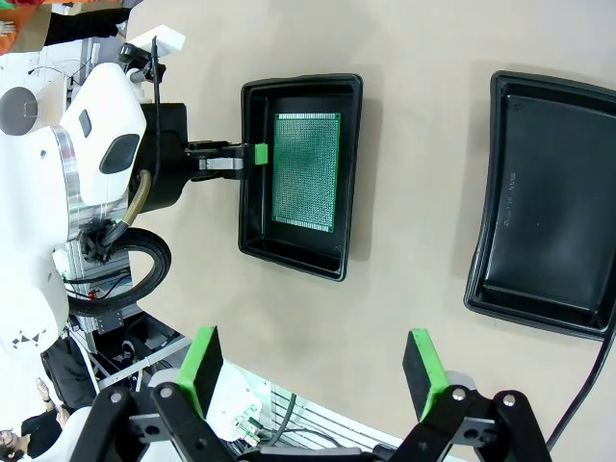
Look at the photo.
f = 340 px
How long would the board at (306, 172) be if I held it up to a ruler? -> I'd guess 12.0 centimeters.
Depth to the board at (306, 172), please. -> It's roughly 35.3 centimeters from the lens.
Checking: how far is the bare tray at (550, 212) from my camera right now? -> I'd estimate 23.0 centimeters.
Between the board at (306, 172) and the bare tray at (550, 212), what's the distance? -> I'd say 23.8 centimeters.
